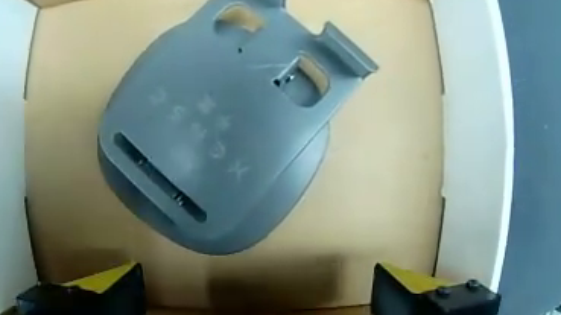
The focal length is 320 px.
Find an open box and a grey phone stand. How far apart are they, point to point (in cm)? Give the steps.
Open box: pixel (2, 165), depth ≈ 10.7 cm
Grey phone stand: pixel (215, 149), depth ≈ 10.4 cm
Offset across the image ≈ 9.8 cm
Depth offset = 10.7 − 10.4 = 0.3 cm
Total distance = √(offset across the image² + depth offset²) = √(9.8² + 0.3²) = 9.8 cm
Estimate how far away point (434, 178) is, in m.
0.126
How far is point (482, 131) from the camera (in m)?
0.098
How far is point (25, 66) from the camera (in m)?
0.119
